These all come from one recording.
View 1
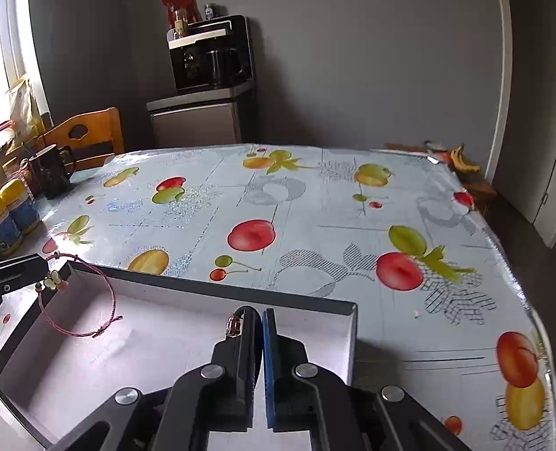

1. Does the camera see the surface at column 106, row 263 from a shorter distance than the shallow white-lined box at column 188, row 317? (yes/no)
no
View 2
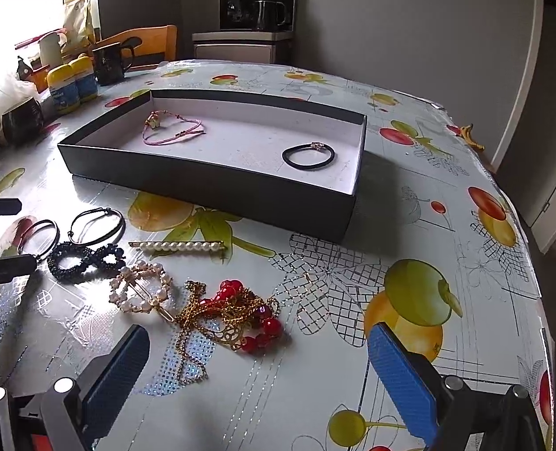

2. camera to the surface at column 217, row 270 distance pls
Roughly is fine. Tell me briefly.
Roughly 16 cm from the viewpoint.
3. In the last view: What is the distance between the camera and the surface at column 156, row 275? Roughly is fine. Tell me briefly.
I'd say 16 cm.
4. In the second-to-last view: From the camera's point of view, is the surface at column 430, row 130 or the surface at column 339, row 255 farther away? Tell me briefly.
My answer is the surface at column 430, row 130.
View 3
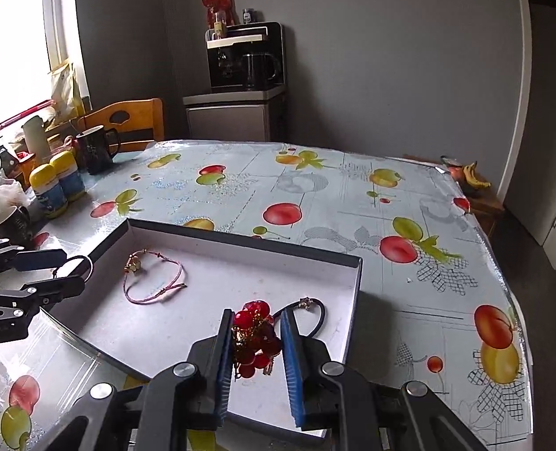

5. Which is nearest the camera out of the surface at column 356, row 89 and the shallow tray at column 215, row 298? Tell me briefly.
The shallow tray at column 215, row 298 is closest.
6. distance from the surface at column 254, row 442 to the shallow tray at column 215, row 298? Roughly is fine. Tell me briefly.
roughly 15 cm
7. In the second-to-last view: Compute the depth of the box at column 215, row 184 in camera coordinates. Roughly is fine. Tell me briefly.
Approximately 19 cm.
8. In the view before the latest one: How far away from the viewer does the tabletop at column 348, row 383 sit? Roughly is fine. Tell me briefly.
Somewhere near 12 cm.
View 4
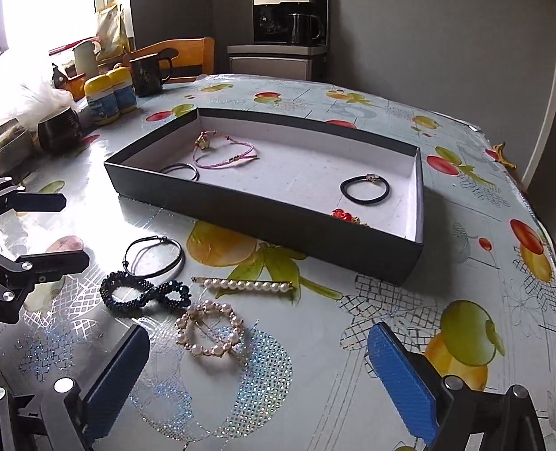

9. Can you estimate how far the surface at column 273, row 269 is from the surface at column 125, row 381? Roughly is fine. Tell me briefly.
It comes to 13 cm.
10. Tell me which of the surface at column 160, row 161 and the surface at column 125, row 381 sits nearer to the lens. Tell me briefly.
The surface at column 125, row 381 is nearer.
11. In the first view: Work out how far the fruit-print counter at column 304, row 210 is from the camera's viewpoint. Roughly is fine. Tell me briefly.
It's about 35 cm away.
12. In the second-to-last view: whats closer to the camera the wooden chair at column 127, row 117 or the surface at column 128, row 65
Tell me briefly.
The wooden chair at column 127, row 117 is the nearer one.
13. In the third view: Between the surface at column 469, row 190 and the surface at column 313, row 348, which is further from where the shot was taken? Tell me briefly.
The surface at column 469, row 190 lies farther out.
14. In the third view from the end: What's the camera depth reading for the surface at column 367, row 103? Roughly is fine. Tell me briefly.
45 cm from the camera.
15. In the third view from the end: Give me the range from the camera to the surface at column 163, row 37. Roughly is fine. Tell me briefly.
It's 68 cm away.
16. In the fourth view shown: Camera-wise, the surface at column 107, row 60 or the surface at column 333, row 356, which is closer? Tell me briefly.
The nearer one is the surface at column 333, row 356.
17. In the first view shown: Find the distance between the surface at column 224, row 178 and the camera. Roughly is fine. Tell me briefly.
I'd say 44 cm.
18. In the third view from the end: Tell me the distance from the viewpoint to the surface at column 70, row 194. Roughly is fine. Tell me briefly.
21 cm, roughly.
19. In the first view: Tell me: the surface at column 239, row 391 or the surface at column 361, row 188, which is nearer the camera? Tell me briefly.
I'd say the surface at column 239, row 391.
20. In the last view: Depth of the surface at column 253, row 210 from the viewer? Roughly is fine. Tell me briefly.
The depth is 19 cm.
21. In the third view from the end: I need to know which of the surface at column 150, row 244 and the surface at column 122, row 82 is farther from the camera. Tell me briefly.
The surface at column 122, row 82, by depth.
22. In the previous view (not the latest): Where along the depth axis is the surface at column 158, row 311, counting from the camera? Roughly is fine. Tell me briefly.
Maybe 25 cm.
